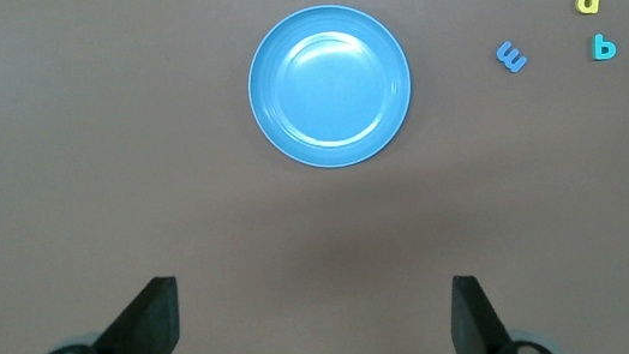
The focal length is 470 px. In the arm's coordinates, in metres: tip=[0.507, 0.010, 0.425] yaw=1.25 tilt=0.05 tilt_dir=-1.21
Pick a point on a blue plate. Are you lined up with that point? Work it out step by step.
Blue plate: at (330, 82)
Going straight down, the gripper lands at: (352, 119)
Gap right in the image ≈ -0.025 m
Gap up in the image ≈ 0.047 m
Image right, in the arm's axes = (cos(yaw), sin(yaw)) = (cos(1.25), sin(1.25)) = (0.315, 0.949)
Image up, in the arm's axes = (-sin(yaw), cos(yaw)) = (-0.949, 0.315)
Move = gap right · image right + gap up · image up = -0.025 · (0.315, 0.949) + 0.047 · (-0.949, 0.315) = (-0.052, -0.009) m
Goal = tip + move = (0.507, 0.010) + (-0.052, -0.009) = (0.455, 0.001) m
Distance to move = √((-0.052)² + (-0.009)²) = 0.053 m
Lined up (within 0.02 m)? 0.053 ≥ 0.02, so no
